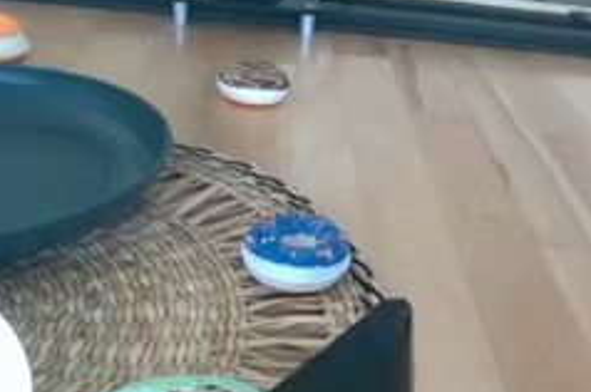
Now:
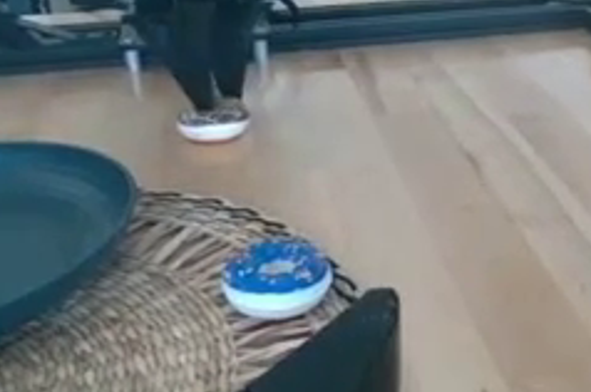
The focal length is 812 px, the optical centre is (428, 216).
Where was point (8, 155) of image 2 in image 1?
[46, 82]
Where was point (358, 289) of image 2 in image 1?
[375, 278]
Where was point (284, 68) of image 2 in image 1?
[327, 47]
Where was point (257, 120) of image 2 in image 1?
[295, 92]
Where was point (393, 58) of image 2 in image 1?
[435, 56]
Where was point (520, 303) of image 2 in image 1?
[530, 320]
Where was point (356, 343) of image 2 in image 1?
on the gripper
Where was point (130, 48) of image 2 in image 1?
out of view
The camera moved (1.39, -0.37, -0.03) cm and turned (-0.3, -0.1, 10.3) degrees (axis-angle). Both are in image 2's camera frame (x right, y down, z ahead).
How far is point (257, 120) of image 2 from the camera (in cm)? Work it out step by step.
In image 1: (295, 92)
Lens distortion: small
Without the rotation = (295, 92) rotated by (0.3, 0.1, -10.3) degrees = (276, 113)
Shift in x = 276 - 257 = 19 px
Pixels from centre = 276 - 428 = -152 px
Depth = (focal length × move right - pixels from centre × move ahead) / shift = (812 × 1.39 - (-152) × (-0.03)) / 19 = (1128.68 - 4.56) / 19 = 1124.12 / 19 = 59.2 cm
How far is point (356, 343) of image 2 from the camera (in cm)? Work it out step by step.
In image 1: it moves with the camera, so can't triangulate
Estimated depth ≈ 8.9 cm
